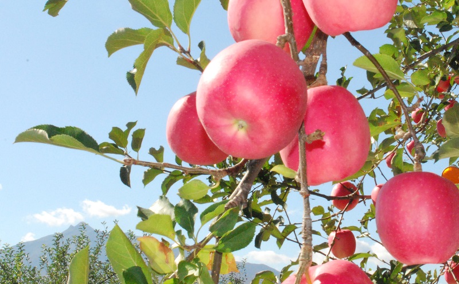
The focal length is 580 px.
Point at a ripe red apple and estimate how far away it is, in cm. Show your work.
Position in the image: (251, 99)
Opposite edges: (245, 158), (258, 39)
Size in the image = √((258 − 245)² + (158 − 39)²) = 120 px
Actual size ≈ 8.8 cm
Distance = focal length × actual size / size in the image = 580 × 8.8 / 120 = 42.5 cm
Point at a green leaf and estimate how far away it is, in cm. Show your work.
Position in the image: (60, 137)
Opposite edges: (20, 133), (98, 145)
Size in the image = √((98 − 20)² + (145 − 133)²) = 79 px
Actual size ≈ 6.5 cm
Distance = focal length × actual size / size in the image = 580 × 6.5 / 79 = 47.7 cm
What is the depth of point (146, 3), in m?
0.536
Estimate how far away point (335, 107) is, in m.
0.493
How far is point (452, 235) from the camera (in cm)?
49.6
